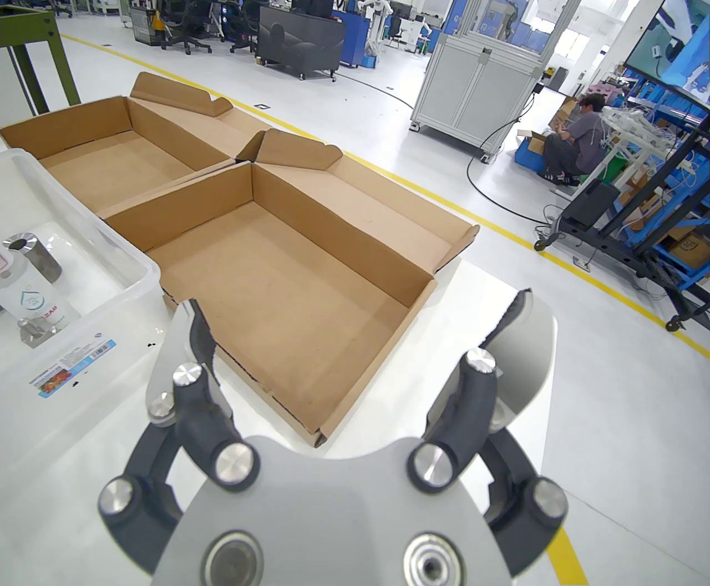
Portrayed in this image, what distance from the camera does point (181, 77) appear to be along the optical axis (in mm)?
2423

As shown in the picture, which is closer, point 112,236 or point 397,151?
point 112,236

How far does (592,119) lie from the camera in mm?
1978

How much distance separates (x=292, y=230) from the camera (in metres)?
0.42

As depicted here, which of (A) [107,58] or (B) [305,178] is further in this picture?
(A) [107,58]

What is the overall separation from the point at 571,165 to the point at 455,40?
59.83 inches

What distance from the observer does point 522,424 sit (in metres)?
0.30

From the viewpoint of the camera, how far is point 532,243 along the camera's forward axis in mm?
1707

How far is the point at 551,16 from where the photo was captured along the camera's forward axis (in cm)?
247.4

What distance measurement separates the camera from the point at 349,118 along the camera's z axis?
2570 millimetres

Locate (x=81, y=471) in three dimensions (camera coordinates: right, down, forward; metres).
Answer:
(-0.222, 0.157, 0.198)

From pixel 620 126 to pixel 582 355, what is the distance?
172.6 cm

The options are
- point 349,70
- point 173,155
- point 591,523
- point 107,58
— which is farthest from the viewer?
point 349,70

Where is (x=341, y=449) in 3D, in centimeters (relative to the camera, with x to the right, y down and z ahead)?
(-0.7, 15.9, 25.0)

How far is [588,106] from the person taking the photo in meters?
2.31

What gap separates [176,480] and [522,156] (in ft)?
11.28

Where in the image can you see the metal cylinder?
(33, 256)

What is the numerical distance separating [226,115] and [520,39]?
10.121 feet
